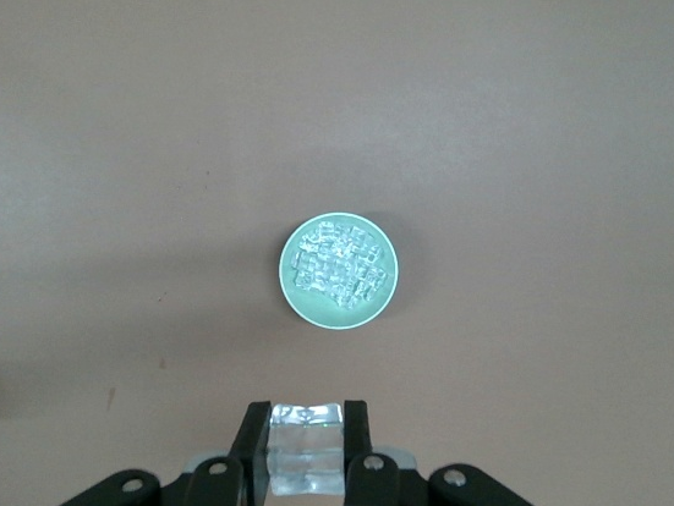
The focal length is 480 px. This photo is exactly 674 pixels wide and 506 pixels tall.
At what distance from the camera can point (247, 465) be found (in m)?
0.123

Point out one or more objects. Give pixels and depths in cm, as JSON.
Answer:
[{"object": "ice cube", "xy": [306, 447], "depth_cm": 13.8}]

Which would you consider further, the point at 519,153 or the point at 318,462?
the point at 519,153

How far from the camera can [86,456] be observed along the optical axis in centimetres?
62.8

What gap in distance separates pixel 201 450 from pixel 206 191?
0.342m

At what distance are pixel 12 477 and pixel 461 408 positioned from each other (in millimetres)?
609

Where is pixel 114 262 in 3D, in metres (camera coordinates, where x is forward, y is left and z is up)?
(0.591, 0.279, -0.012)

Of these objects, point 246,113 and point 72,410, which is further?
point 72,410

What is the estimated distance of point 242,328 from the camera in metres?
0.602

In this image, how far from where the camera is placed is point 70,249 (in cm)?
58.9

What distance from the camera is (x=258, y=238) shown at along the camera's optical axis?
0.586 m

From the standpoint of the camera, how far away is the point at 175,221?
22.97 inches

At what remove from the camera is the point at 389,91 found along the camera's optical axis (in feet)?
1.843

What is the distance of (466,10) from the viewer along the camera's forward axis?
0.549 metres

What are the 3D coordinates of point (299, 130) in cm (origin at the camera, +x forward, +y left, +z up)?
(56.8, 4.5, 14.7)

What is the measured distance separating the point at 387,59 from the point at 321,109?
97 mm

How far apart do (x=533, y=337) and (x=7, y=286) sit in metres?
0.673
